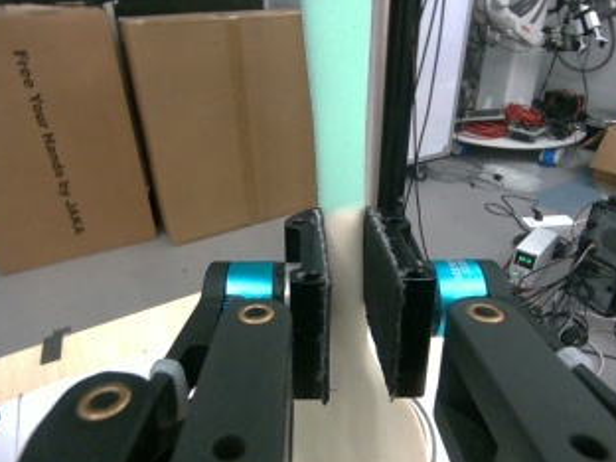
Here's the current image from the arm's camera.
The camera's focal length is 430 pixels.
Which would the camera see as farther away: the point at (567, 24) or the point at (42, 320)? Answer in a sentence.
Between the point at (567, 24) and the point at (42, 320), the more distant from the lens is the point at (567, 24).

Measured from the camera, is the point at (123, 68) farther than the point at (549, 109)? Write 1 for yes and 0 for no.
0

How far into the scene is the point at (79, 168), counting from the camera? Answer in a sentence.
The range from the camera to the point at (79, 168) is 1.60 m.

which one is more distant the point at (384, 263) or the point at (101, 26)
Answer in a sentence.
Of the point at (384, 263) and the point at (101, 26), the more remote from the camera is the point at (101, 26).

What's the 3D distance the point at (79, 168) to the point at (101, 26)? Answer in a sentence.
The distance of the point at (79, 168) from the point at (101, 26) is about 0.52 m.

Measure the point at (549, 109) to the point at (567, 24), straight line. Answer in a sentence.
The distance separating the point at (549, 109) and the point at (567, 24) is roughly 0.51 m.

